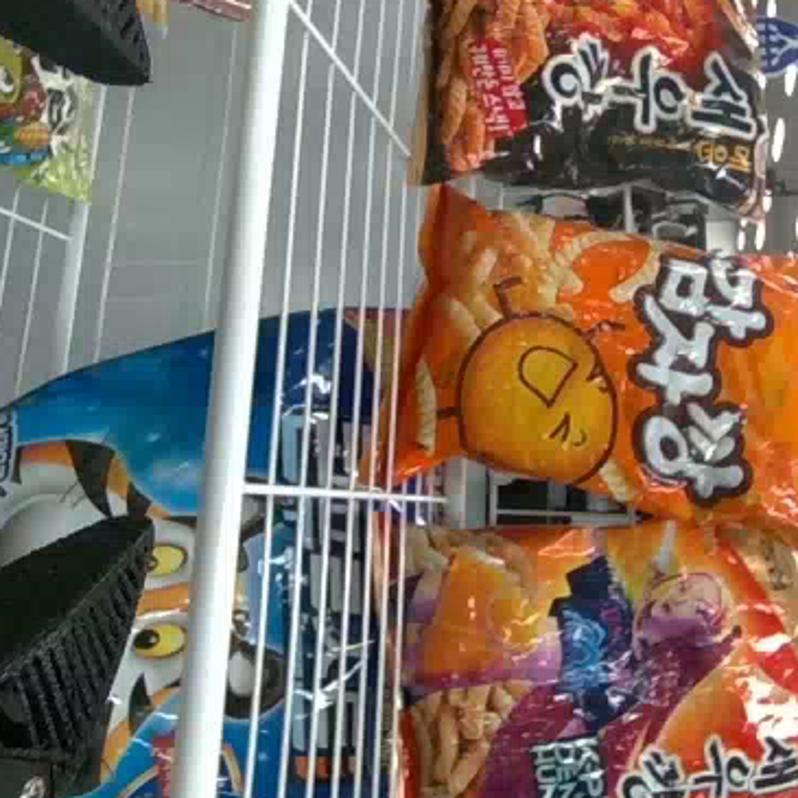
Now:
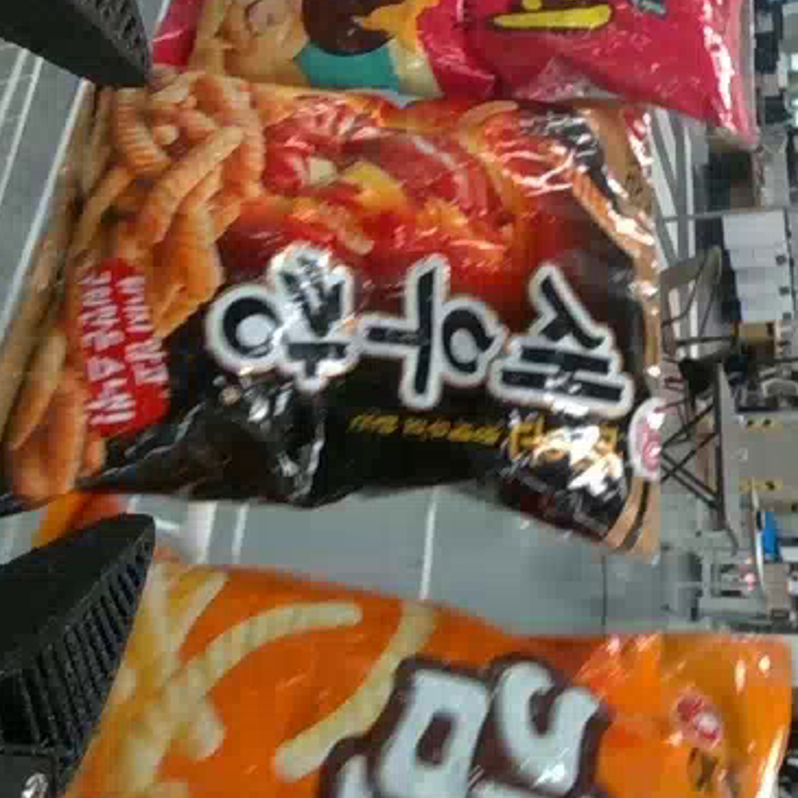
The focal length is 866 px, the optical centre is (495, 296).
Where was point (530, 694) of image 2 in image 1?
[725, 269]
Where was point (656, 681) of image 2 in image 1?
[776, 272]
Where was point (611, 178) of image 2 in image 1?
[738, 3]
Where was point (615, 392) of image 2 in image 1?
[748, 127]
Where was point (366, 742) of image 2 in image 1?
[651, 287]
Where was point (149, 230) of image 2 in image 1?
[504, 21]
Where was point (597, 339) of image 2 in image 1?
[740, 97]
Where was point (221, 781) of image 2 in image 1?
[588, 302]
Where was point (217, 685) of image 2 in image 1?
[573, 264]
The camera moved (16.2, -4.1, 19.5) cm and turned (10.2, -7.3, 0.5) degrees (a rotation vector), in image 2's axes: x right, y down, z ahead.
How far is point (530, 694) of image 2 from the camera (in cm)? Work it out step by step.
In image 1: (725, 269)
Lens distortion: small
With the camera's turn undone = (725, 269) rotated by (-10.2, 7.3, -0.5) degrees = (852, 424)
Parallax in x = 852 - 530 = 322 px
Pixels from centre = 852 - 495 = 357 px
Depth = (focal length × move right - pixels from centre × move ahead) / parallax = (866 × 16.2 - 357 × 19.5) / 322 = (14029.2 - 6961.5) / 322 = 7067.7 / 322 = 21.9 cm
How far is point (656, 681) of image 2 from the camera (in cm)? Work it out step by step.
In image 1: (776, 272)
Lens distortion: small
With the camera's turn undone = (776, 272) rotated by (-10.2, 7.3, -0.5) degrees = (909, 427)
Parallax in y = 427 - 681 = -254 px
Pixels from centre = 427 - 296 = 131 px
Depth = (focal length × move down - pixels from centre × move ahead) / parallax = (866 × (-4.1) - 131 × 19.5) / (-254) = (-3550.6 - 2554.5) / (-254) = -6105.1 / (-254) = 24.0 cm
